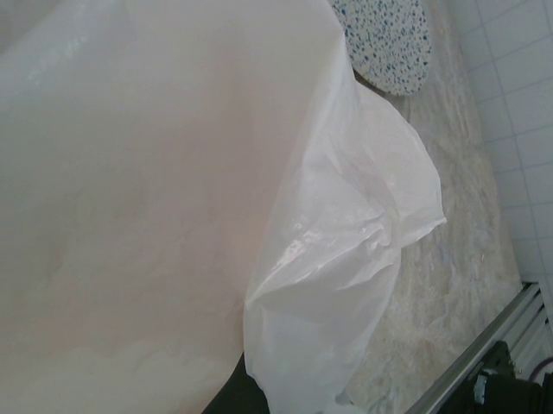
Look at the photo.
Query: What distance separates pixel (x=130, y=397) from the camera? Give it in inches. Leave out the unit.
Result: 8.5
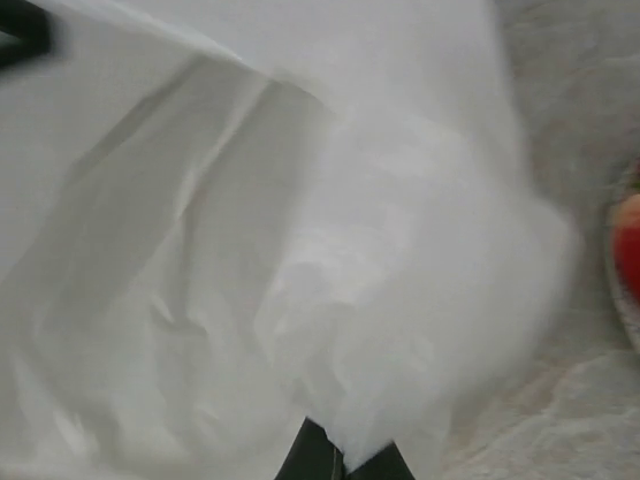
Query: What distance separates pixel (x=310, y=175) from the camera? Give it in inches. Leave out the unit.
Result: 12.8
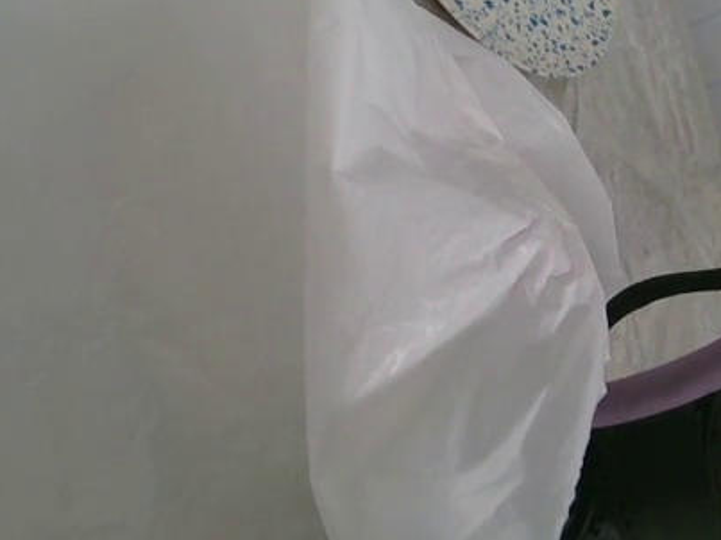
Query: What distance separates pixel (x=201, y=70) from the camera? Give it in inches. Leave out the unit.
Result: 11.7
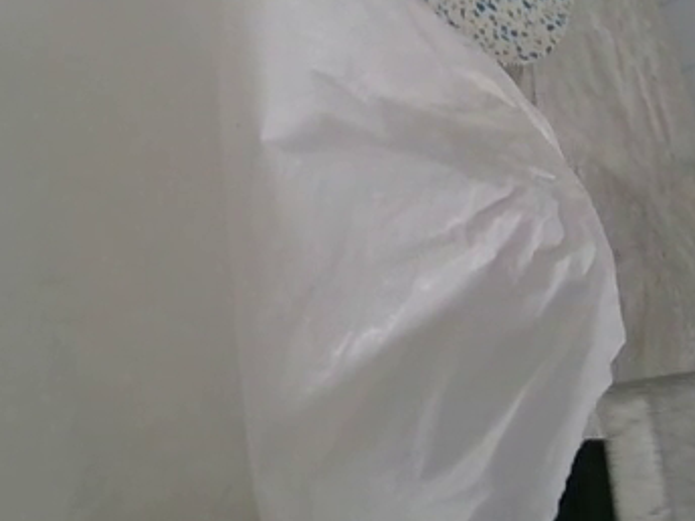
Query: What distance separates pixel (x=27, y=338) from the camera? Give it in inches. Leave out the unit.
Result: 10.5
